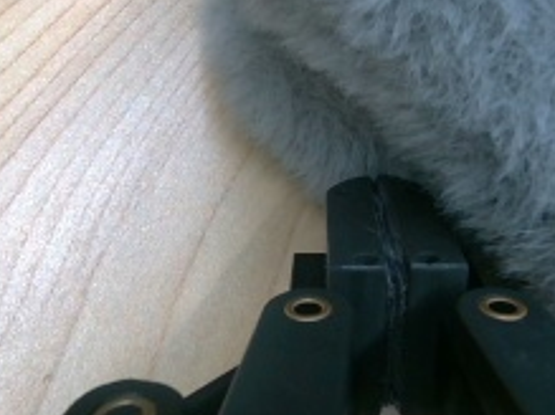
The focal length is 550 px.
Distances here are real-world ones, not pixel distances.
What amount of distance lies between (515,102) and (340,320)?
3.9cm

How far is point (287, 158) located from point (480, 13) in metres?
0.054

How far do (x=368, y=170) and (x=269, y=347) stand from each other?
4.6 cm

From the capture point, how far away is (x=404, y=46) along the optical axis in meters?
0.079

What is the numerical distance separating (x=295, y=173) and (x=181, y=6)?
0.163 ft

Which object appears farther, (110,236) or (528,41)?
(110,236)

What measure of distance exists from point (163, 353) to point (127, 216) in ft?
0.092

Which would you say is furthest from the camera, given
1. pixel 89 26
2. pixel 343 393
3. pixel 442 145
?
pixel 89 26

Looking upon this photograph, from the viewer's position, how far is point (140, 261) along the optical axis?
11.0cm

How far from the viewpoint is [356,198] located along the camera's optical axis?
0.097 meters

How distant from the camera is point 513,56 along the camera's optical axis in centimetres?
7.6

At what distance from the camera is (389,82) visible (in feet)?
0.271

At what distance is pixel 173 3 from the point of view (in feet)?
0.439

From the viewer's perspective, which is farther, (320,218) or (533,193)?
(320,218)

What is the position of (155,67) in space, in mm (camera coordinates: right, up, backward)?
(-26, 31, -127)

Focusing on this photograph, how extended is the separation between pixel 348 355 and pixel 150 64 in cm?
8.7

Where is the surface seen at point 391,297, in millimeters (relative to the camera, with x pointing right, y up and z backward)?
(17, -13, -80)

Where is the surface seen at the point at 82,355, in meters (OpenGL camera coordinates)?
(-0.035, -0.027, -0.102)

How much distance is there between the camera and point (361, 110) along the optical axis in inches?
3.68

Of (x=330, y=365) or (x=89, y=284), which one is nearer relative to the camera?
(x=330, y=365)

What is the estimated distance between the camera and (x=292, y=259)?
113 mm

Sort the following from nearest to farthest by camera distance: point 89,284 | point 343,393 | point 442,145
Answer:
point 343,393, point 442,145, point 89,284

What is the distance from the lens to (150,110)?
123 mm
